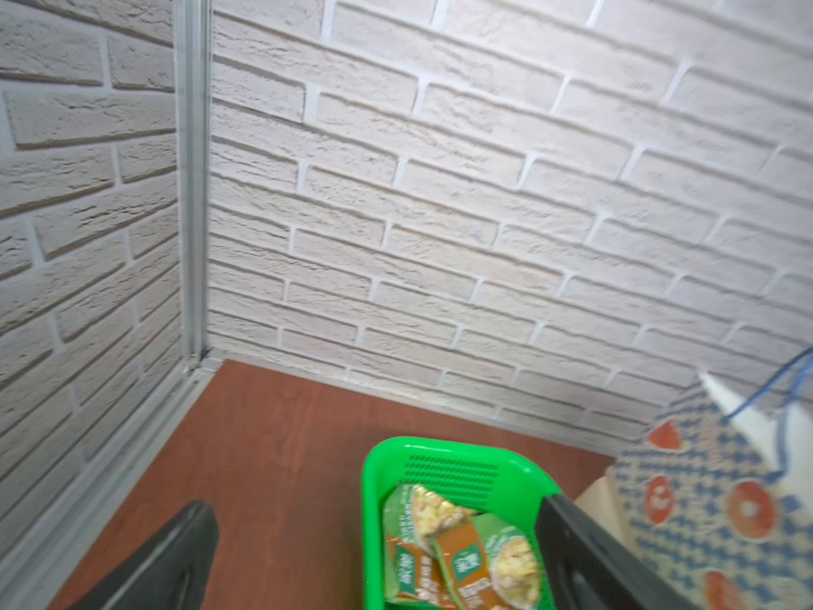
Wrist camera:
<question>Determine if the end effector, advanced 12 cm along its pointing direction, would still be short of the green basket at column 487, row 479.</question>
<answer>yes</answer>
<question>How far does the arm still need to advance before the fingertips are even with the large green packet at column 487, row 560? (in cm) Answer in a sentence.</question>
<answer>The remaining forward travel before the fingers are even with the large green packet at column 487, row 560 is 17.2 cm.</answer>
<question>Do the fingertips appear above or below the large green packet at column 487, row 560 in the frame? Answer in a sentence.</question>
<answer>In the frame, the fingertips are above the large green packet at column 487, row 560.</answer>
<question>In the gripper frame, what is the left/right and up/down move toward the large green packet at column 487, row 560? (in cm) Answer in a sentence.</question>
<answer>The lateral and vertical move bringing the gripper in line with the large green packet at column 487, row 560 is 12.5 cm to the right and 33.8 cm down.</answer>
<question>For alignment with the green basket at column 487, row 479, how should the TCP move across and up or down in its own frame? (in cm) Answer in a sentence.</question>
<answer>To center the green basket at column 487, row 479 on the tool axis, the gripper moves 14.8 cm to the right and 32.3 cm down.</answer>
